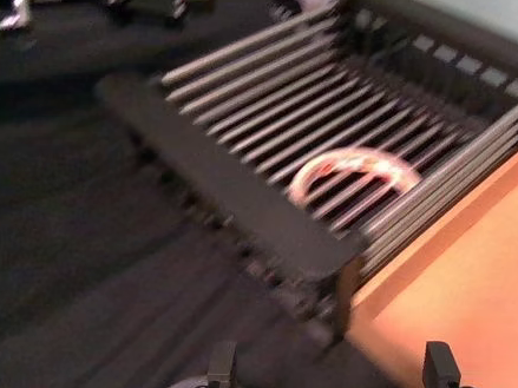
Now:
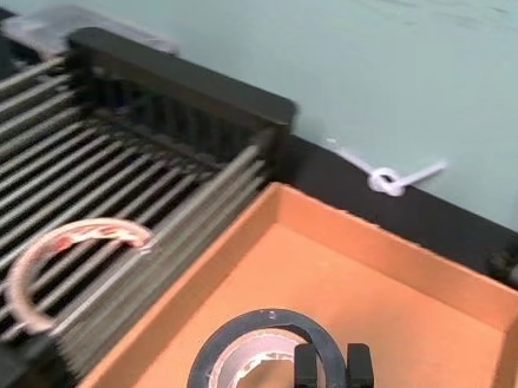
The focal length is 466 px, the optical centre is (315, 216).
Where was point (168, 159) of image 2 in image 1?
[415, 106]
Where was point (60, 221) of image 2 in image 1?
[326, 147]
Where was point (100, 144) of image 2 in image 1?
[352, 87]
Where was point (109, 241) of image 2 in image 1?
[363, 174]
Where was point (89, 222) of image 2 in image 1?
[353, 150]
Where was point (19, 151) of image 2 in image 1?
[286, 84]
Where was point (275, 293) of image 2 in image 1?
out of view
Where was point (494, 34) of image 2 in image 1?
out of view
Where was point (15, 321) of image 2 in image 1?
hidden
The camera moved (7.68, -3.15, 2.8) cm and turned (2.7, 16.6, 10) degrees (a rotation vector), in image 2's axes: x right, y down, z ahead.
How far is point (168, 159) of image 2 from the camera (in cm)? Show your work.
Same point in image 1: (415, 106)
Lens distortion: small
Without the rotation = (415, 106) rotated by (-2.7, -16.6, -10) degrees = (261, 127)
Shift in x = 261 − 168 = 93 px
Pixels from centre = 261 − 315 = -54 px
Depth = (focal length × move right − pixels from centre × move ahead) / shift = (466 × 7.68 − (-54) × 2.8) / 93 = (3578.88 − (-151.2)) / 93 = 3730.08 / 93 = 40.1 cm
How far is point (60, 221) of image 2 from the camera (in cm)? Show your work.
Same point in image 1: (326, 147)
Lens distortion: small
Without the rotation = (326, 147) rotated by (-2.7, -16.6, -10) degrees = (178, 178)
Shift in x = 178 − 60 = 118 px
Pixels from centre = 178 − 315 = -137 px
Depth = (focal length × move right − pixels from centre × move ahead) / shift = (466 × 7.68 − (-137) × 2.8) / 118 = (3578.88 − (-383.6)) / 118 = 3962.48 / 118 = 33.6 cm
